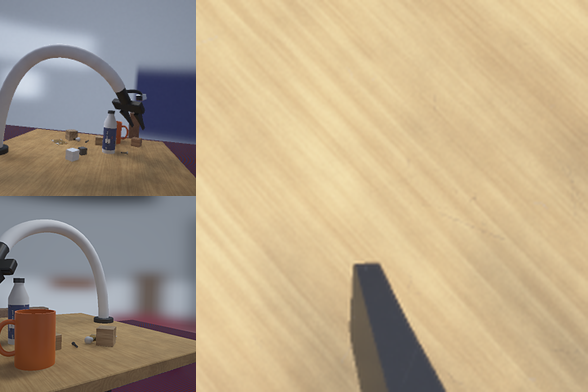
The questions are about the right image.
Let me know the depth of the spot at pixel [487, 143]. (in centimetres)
25.4
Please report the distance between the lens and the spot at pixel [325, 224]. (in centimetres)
23.9
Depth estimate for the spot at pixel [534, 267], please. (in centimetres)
24.5
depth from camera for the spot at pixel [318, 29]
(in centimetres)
25.7
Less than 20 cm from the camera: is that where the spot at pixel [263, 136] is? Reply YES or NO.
NO
